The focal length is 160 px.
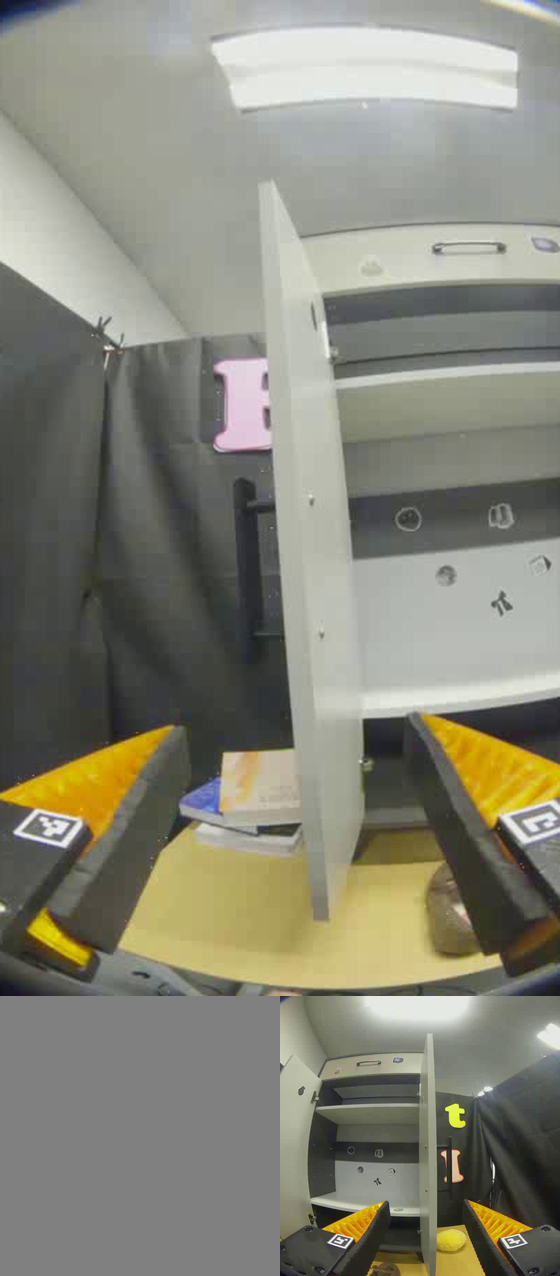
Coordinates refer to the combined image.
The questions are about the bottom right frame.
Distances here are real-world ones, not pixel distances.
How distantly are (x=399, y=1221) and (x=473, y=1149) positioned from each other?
90.3 centimetres

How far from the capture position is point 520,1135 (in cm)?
88.8

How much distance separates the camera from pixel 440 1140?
123.8 cm

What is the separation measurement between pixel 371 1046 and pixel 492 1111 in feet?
5.823

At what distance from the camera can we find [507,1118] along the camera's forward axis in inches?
40.36

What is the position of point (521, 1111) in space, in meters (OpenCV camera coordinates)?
(0.731, -0.208, 0.901)

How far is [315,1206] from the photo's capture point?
0.478 metres

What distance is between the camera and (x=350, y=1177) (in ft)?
2.379

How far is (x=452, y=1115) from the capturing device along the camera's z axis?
1343mm

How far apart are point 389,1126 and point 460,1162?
71.2cm

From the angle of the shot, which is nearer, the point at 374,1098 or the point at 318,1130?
the point at 318,1130

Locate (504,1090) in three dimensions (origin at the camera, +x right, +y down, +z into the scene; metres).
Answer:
(0.712, -0.447, 1.075)

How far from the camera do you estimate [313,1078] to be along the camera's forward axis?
1.620 feet

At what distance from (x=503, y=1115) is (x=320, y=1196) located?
136.8 centimetres

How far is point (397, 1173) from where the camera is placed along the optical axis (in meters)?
0.765

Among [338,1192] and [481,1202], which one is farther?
[481,1202]

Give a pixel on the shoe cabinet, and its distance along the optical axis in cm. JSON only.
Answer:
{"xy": [370, 1112], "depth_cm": 62.6}

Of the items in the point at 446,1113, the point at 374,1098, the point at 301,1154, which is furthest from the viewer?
the point at 446,1113
